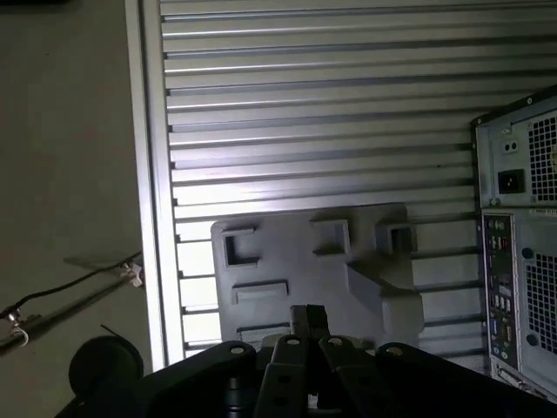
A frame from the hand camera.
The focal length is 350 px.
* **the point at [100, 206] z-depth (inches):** 45.7
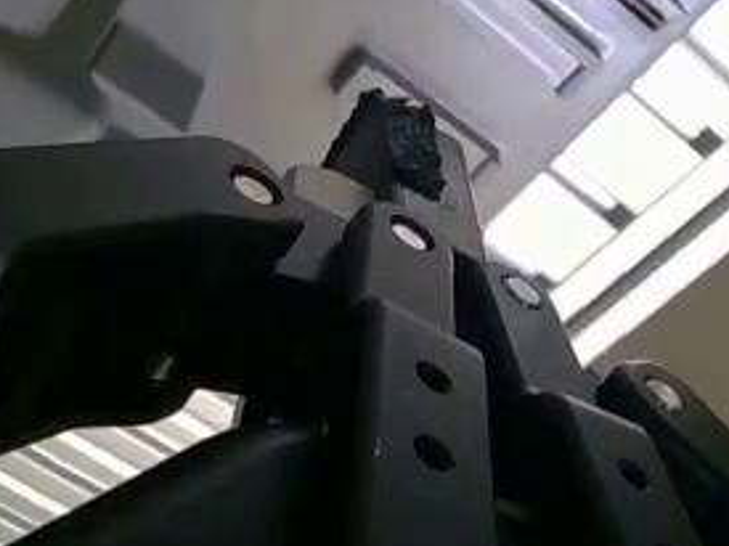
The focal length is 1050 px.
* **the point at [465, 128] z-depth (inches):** 13.4
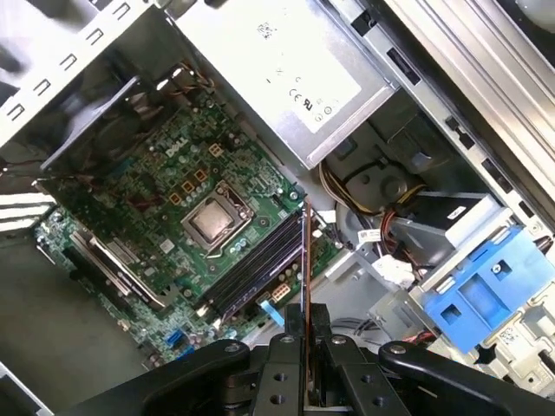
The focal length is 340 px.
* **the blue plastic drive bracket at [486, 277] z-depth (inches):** 8.6
